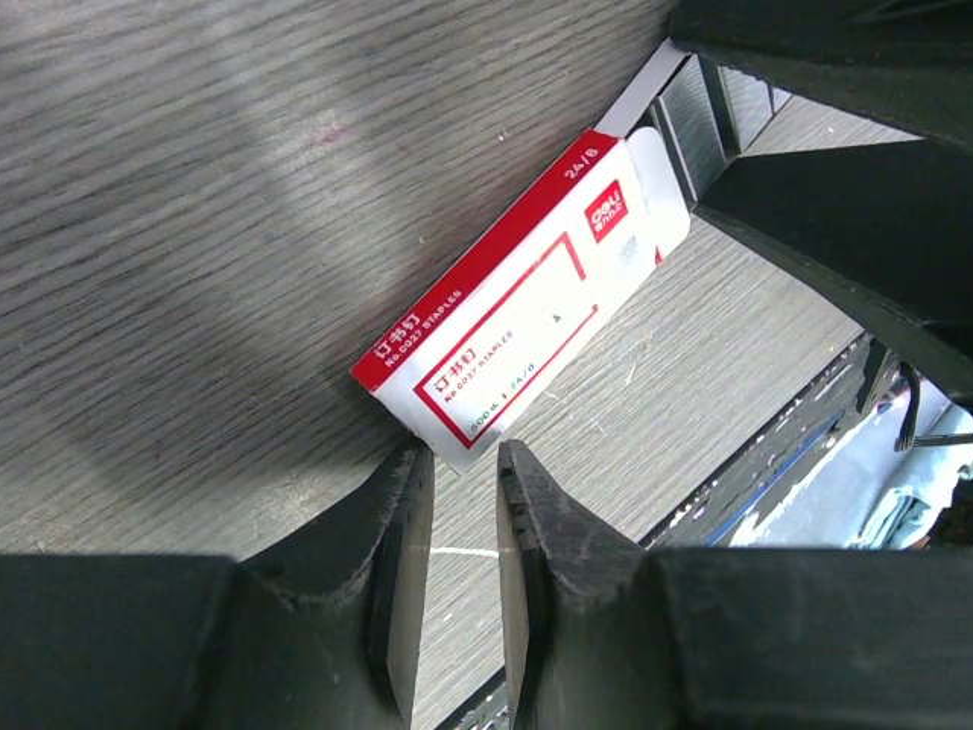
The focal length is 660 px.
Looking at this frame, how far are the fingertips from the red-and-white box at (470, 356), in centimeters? roughly 3.0 centimeters
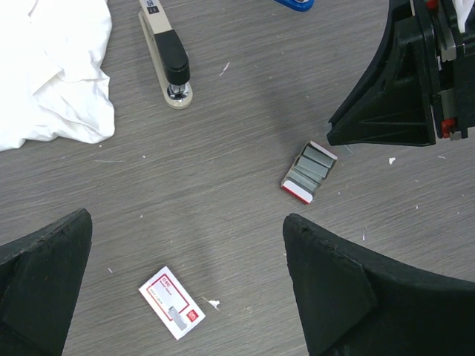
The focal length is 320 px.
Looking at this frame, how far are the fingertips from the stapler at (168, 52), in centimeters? roughly 26.0 centimeters
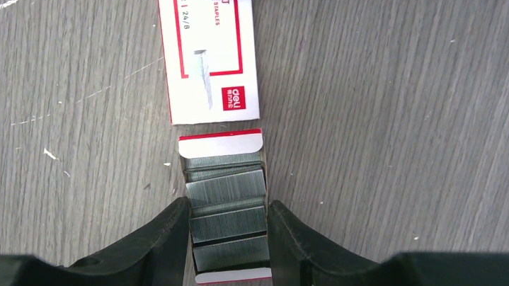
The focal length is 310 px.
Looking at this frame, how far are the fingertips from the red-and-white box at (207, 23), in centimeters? roughly 8.2 centimeters
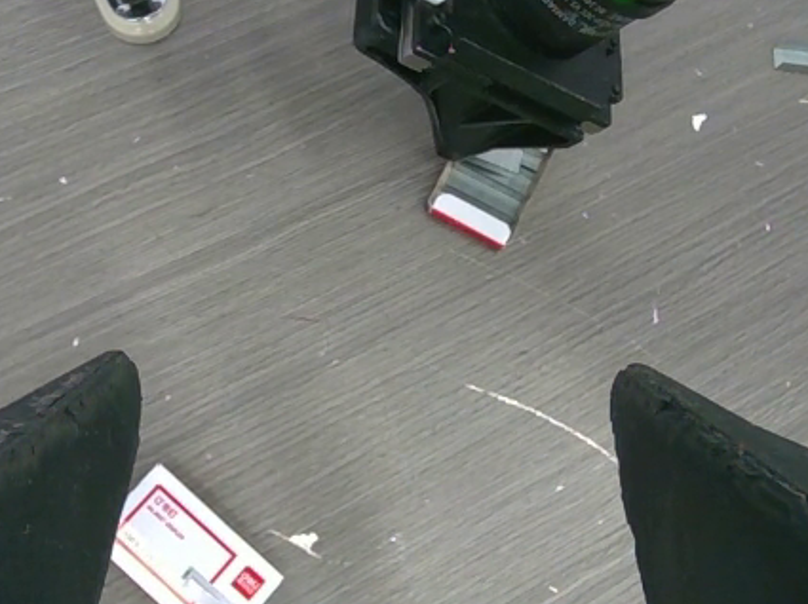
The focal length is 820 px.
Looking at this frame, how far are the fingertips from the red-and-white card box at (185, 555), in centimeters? roughly 20.8 centimeters
